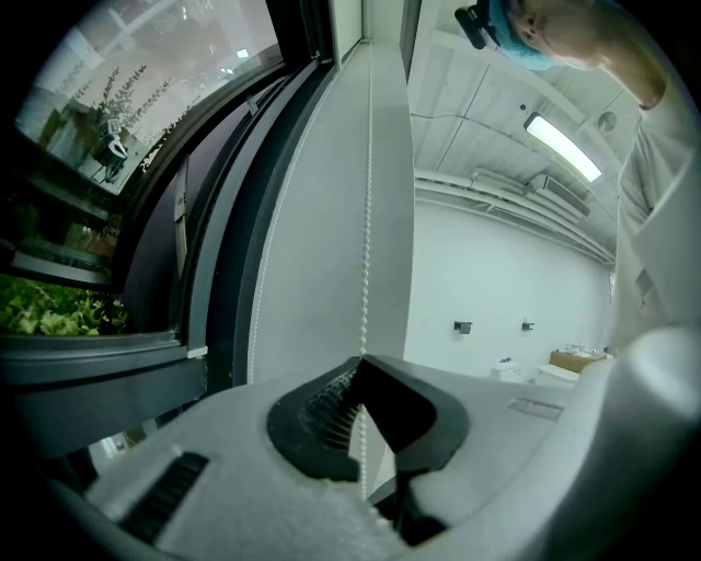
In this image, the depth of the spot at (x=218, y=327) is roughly 183 mm.
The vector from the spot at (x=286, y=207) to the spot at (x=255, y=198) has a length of 50 mm.
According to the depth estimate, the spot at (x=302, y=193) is 247 mm from the camera.
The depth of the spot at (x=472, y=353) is 1526 mm.
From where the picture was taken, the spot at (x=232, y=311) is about 187 mm away.
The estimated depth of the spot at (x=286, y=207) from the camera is 244 mm.
